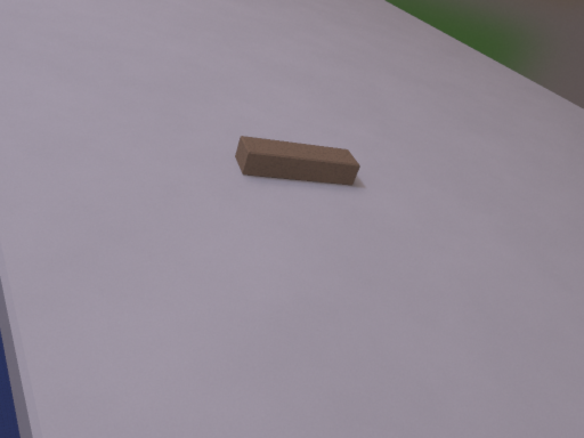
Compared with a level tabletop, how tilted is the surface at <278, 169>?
90°
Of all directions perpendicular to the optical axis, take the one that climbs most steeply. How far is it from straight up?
32°
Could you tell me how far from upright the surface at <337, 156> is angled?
89°
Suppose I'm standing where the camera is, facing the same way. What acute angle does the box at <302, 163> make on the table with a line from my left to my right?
18°
